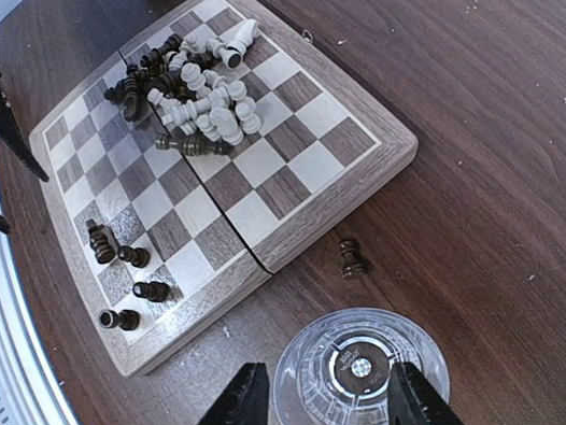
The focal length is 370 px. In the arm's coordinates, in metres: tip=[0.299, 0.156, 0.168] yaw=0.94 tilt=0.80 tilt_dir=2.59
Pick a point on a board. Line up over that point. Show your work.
Board: at (222, 221)
Going straight down, the gripper lands at: (347, 349)
Error right in the picture ≈ -0.086 m
Error up in the picture ≈ 0.089 m
Picture right, in the arm's axes = (cos(yaw), sin(yaw)) = (cos(0.94), sin(0.94)) = (0.590, 0.808)
Picture up, in the arm's axes = (-sin(yaw), cos(yaw)) = (-0.808, 0.590)
Move = error right * picture right + error up * picture up = -0.086 * (0.590, 0.808) + 0.089 * (-0.808, 0.590) = (-0.123, -0.017) m
Goal = tip + move = (0.299, 0.156) + (-0.123, -0.017) = (0.176, 0.139) m
Length of the move = sqrt((-0.123)^2 + (-0.017)^2) = 0.124 m
Lined up before the move (within 0.02 m)? 0.124 >= 0.02, so no
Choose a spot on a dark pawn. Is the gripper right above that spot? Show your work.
Dark pawn: at (155, 292)
Going straight down, the gripper lands at: (347, 349)
Error right in the picture ≈ -0.131 m
Error up in the picture ≈ 0.035 m
Picture right, in the arm's axes = (cos(yaw), sin(yaw)) = (cos(0.94), sin(0.94)) = (0.590, 0.808)
Picture up, in the arm's axes = (-sin(yaw), cos(yaw)) = (-0.808, 0.590)
Move = error right * picture right + error up * picture up = -0.131 * (0.590, 0.808) + 0.035 * (-0.808, 0.590) = (-0.106, -0.085) m
Goal = tip + move = (0.299, 0.156) + (-0.106, -0.085) = (0.193, 0.071) m
Length of the move = sqrt((-0.106)^2 + (-0.085)^2) = 0.136 m
Lined up (within 0.02 m)? 0.136 >= 0.02, so no
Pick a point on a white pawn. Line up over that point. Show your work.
White pawn: at (222, 116)
Going straight down, the gripper lands at: (347, 349)
Error right in the picture ≈ -0.079 m
Error up in the picture ≈ 0.153 m
Picture right, in the arm's axes = (cos(yaw), sin(yaw)) = (cos(0.94), sin(0.94)) = (0.590, 0.808)
Picture up, in the arm's axes = (-sin(yaw), cos(yaw)) = (-0.808, 0.590)
Move = error right * picture right + error up * picture up = -0.079 * (0.590, 0.808) + 0.153 * (-0.808, 0.590) = (-0.170, 0.026) m
Goal = tip + move = (0.299, 0.156) + (-0.170, 0.026) = (0.129, 0.182) m
Length of the move = sqrt((-0.170)^2 + 0.026^2) = 0.172 m
Lined up before the move (within 0.02 m)? 0.172 >= 0.02, so no
